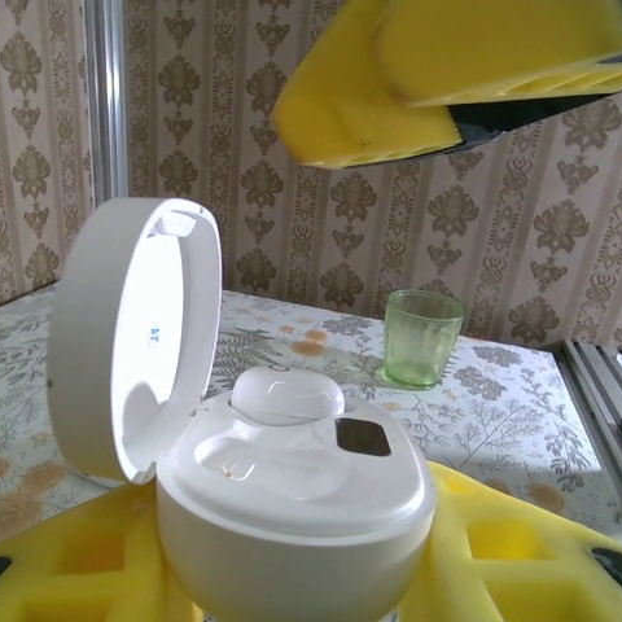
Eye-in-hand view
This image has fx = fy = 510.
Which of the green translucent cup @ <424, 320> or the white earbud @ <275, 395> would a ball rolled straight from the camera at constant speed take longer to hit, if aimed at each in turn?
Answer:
the green translucent cup
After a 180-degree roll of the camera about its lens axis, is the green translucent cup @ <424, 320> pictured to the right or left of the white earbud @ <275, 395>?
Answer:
left
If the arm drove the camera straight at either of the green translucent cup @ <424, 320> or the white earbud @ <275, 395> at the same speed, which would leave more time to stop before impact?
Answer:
the green translucent cup
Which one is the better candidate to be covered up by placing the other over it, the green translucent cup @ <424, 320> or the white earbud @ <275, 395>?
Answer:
the white earbud
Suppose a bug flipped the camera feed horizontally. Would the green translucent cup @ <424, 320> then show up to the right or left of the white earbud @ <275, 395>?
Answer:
left
